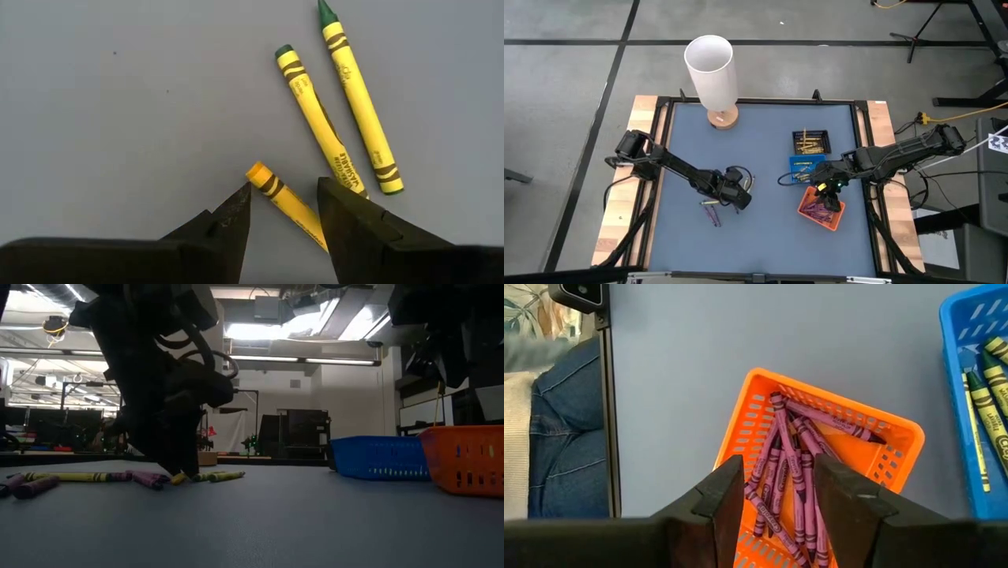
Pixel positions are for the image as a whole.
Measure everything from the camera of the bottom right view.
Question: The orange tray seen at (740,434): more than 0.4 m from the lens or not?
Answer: no

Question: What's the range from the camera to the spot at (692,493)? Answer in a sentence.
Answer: The camera's distance to the spot at (692,493) comes out to 0.071 m.

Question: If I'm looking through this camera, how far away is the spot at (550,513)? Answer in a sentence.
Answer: The spot at (550,513) sits 0.508 m from the camera.

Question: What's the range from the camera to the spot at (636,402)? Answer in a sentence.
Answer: Looking through the camera, the spot at (636,402) is about 0.300 m away.

